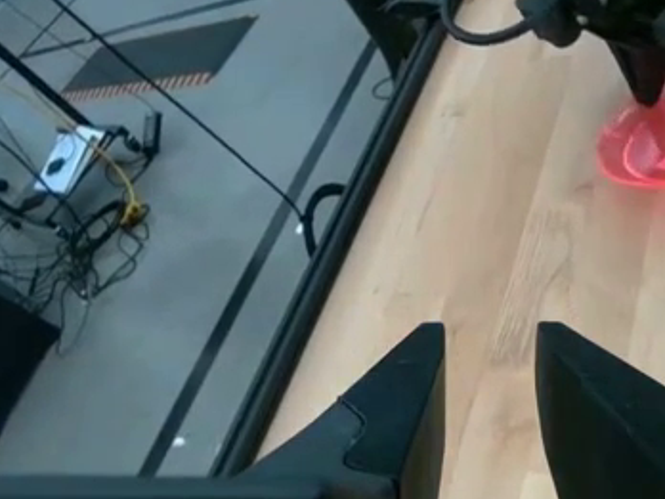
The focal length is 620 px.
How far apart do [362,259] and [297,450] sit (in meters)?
0.482

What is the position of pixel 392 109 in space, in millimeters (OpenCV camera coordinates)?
(63, -143, 634)

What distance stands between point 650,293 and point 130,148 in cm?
325.3

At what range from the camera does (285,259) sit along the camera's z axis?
7.316 feet

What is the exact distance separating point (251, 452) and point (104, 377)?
6.767 feet

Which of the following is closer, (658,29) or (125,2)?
(658,29)

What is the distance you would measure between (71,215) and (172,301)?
3.093 feet

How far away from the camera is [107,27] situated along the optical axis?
4984 mm

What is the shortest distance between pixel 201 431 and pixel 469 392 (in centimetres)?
167.0

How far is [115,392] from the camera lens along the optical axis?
2.281 metres

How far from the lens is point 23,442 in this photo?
2393 millimetres

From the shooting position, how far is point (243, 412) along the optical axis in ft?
1.601

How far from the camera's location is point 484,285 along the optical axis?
1.487ft

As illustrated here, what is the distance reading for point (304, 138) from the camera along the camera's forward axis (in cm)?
264.4

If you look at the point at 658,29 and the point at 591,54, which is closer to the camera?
the point at 658,29

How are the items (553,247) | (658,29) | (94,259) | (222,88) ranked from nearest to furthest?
(658,29) < (553,247) < (94,259) < (222,88)

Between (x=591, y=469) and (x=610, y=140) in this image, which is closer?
(x=591, y=469)

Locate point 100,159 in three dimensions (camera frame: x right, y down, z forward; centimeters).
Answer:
(-112.8, -44.5, 328.3)

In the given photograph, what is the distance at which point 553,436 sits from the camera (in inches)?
3.55

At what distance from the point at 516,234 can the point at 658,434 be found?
0.421 m

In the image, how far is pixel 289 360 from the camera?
508mm

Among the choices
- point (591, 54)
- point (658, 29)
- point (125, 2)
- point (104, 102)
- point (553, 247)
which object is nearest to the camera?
point (658, 29)

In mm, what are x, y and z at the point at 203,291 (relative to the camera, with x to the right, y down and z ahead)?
(-458, 154, 2368)
